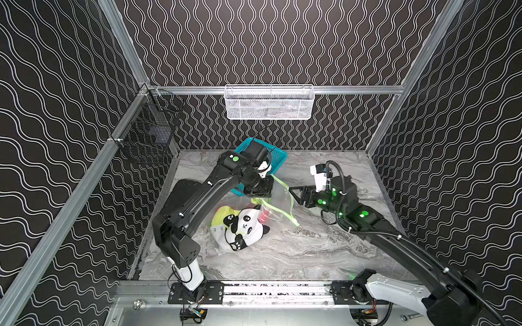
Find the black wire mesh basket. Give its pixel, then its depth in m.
(146, 132), 0.966 m
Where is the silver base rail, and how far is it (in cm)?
(246, 303), 74.8 cm
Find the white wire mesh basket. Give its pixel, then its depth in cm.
(249, 102), 104.2 cm
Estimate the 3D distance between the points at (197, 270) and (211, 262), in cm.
23.6
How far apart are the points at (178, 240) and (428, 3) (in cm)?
110.8
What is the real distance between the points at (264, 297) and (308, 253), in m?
0.25
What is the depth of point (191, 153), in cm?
122.7
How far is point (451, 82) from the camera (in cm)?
72.0
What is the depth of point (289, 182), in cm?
108.8
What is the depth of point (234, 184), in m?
0.52
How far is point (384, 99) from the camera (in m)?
1.00
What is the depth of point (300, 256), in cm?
85.1
